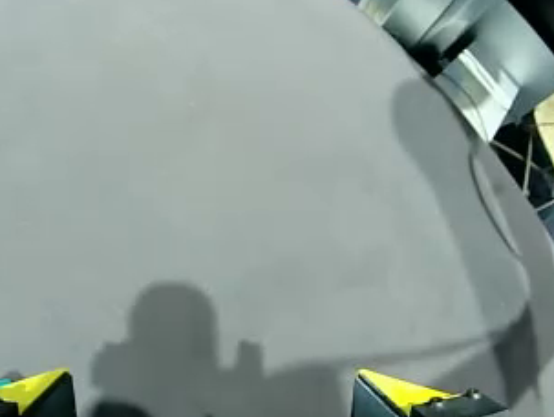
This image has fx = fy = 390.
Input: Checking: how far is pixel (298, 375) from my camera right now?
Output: 31.5 centimetres or so.
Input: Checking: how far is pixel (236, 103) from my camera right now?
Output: 39.0 centimetres or so.
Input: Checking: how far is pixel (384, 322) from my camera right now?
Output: 35.8 centimetres or so.
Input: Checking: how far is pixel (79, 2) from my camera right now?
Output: 37.9 centimetres or so.
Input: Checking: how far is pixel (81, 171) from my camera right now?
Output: 31.5 centimetres or so.
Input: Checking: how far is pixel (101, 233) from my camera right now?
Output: 30.3 centimetres or so.
